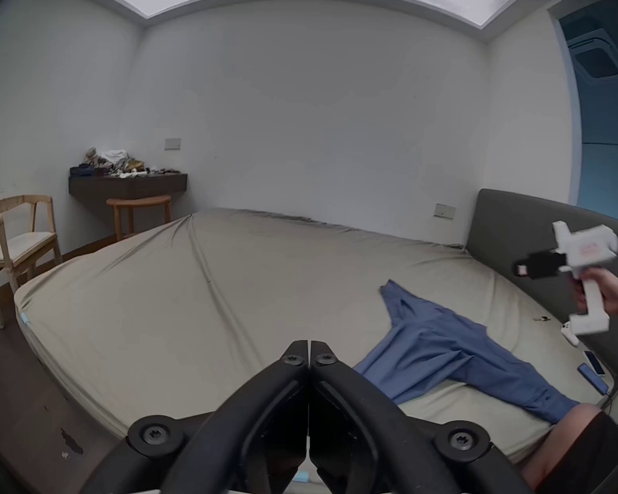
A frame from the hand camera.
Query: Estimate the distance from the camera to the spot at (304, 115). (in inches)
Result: Approx. 54.2in.
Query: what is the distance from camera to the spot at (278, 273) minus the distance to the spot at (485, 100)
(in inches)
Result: Approx. -15.7in.
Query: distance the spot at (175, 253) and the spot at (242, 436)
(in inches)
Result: Approx. 34.1in.
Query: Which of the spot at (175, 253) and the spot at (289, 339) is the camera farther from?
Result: The spot at (175, 253).
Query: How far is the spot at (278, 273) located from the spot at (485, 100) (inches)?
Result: Approx. 77.9in.
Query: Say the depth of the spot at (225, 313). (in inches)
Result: Approx. 19.7in.
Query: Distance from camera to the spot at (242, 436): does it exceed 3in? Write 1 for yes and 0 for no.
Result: 0
